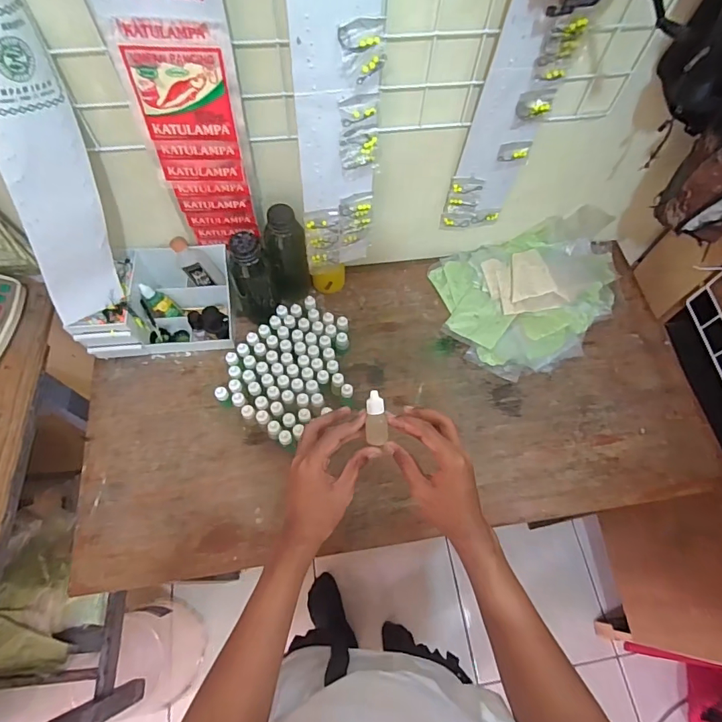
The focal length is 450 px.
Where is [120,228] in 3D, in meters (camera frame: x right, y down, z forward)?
(-0.361, -0.199, 0.684)

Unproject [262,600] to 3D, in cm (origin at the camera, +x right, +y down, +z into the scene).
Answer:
(-9.1, 22.3, 42.0)

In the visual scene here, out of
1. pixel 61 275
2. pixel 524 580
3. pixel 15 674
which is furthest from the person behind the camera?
pixel 524 580

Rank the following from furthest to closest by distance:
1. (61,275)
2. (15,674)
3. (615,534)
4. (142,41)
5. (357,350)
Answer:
1. (615,534)
2. (15,674)
3. (357,350)
4. (61,275)
5. (142,41)

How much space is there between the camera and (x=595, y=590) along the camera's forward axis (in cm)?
125.2

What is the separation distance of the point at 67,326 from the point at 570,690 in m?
0.74

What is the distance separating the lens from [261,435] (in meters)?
0.70

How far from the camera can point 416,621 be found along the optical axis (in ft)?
4.04

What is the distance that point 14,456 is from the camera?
605 mm

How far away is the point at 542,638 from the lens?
403 mm

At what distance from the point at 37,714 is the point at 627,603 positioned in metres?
1.37

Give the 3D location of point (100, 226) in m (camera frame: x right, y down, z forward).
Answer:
(-0.338, -0.175, 0.591)

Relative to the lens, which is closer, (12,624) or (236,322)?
(236,322)

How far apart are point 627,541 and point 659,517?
137 mm

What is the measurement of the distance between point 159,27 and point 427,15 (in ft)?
0.89

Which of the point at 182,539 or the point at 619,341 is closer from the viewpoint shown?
the point at 182,539

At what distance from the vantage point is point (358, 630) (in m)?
1.20

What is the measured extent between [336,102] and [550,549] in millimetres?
1264

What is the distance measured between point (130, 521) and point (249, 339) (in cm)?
30.8

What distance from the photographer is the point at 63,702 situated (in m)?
1.05

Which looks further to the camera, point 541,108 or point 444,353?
point 444,353

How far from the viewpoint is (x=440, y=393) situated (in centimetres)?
74.3

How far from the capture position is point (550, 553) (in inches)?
49.98
